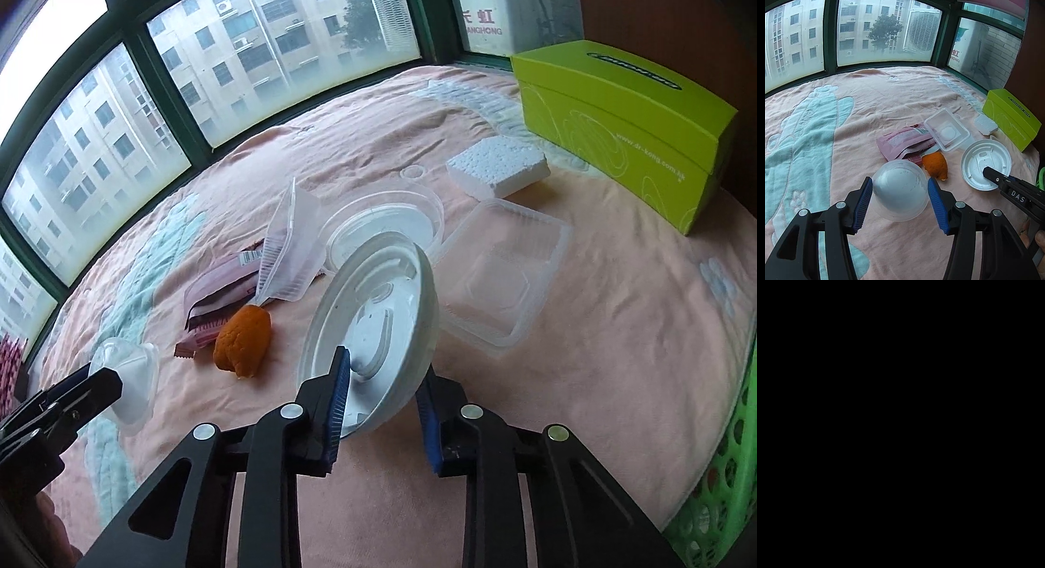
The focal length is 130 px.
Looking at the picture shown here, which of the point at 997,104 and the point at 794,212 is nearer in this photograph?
the point at 794,212

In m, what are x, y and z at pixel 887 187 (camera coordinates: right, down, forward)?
(-0.016, 0.043, 0.116)

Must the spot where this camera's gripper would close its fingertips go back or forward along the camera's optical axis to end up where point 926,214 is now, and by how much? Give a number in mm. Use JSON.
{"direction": "forward", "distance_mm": 31}

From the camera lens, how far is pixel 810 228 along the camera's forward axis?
0.049 metres

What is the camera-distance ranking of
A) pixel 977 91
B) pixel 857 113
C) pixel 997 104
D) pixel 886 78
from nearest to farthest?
pixel 857 113
pixel 997 104
pixel 886 78
pixel 977 91

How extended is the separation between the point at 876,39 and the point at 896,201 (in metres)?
0.642

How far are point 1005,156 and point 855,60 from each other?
0.636m

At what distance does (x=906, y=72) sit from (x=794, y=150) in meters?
0.510

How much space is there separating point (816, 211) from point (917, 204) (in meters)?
0.138

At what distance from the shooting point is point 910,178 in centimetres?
12.4

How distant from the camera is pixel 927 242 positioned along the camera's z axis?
131 millimetres

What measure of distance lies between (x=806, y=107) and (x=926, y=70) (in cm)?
57.1

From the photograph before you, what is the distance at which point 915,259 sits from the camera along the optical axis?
0.369 feet

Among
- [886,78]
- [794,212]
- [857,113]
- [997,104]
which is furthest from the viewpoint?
[886,78]

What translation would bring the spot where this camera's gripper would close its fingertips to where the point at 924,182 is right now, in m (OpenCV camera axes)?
(0.026, 0.002, 0.001)

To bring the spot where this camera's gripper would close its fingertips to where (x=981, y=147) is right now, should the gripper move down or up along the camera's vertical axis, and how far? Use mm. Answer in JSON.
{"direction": "up", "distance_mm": 29}

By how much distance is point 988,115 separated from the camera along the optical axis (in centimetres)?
38.4

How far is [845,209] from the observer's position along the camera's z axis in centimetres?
6.7

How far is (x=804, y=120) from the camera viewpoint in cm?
24.6

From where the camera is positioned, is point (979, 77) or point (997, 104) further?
point (979, 77)

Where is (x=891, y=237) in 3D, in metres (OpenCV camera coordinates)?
(-0.016, 0.120, 0.131)

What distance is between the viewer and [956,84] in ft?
1.774

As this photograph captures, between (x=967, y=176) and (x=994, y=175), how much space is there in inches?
1.97

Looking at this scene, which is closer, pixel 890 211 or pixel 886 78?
pixel 890 211

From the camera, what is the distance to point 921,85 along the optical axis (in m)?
0.444

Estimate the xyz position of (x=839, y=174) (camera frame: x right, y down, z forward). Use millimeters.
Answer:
(-99, 52, 178)

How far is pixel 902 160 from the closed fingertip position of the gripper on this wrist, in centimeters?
2.2
